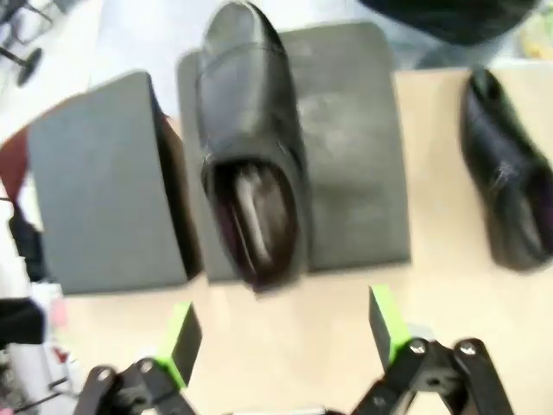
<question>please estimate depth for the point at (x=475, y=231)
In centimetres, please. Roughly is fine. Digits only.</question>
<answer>33</answer>
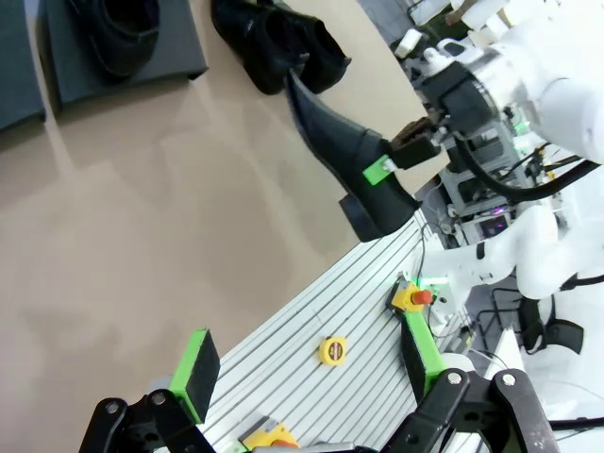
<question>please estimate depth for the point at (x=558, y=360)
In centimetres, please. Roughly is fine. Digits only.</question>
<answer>250</answer>
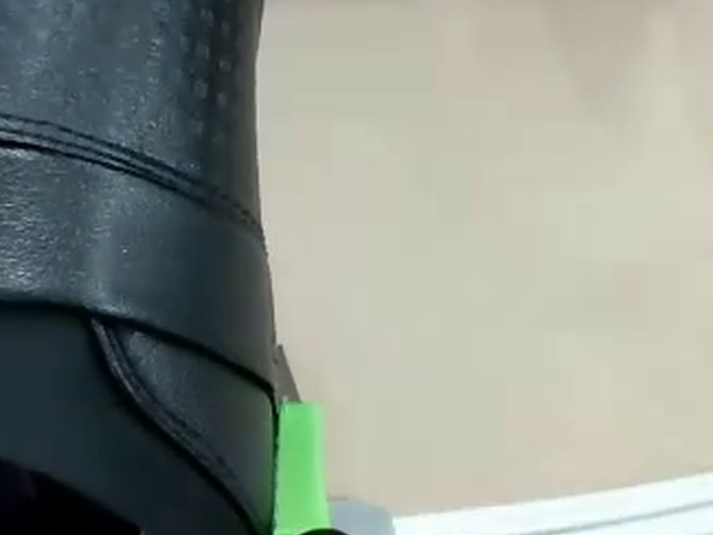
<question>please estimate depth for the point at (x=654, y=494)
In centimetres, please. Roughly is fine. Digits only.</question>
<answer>62</answer>
